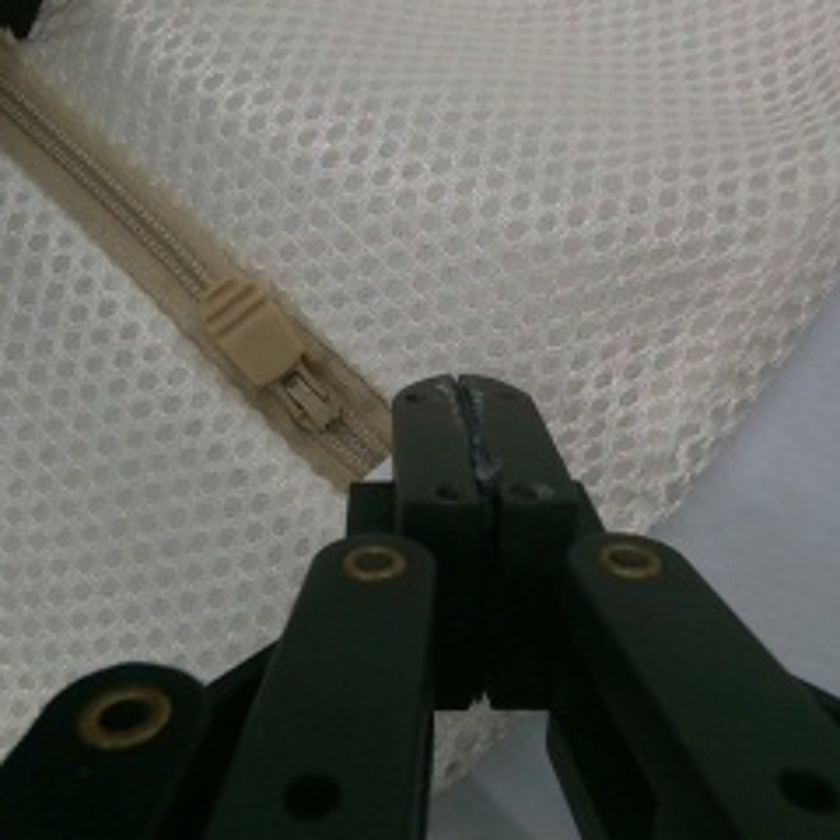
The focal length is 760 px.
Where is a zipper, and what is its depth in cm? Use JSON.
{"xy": [295, 379], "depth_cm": 10.6}
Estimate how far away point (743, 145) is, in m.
0.106
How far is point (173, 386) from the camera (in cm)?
10.8
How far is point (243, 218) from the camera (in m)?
0.117
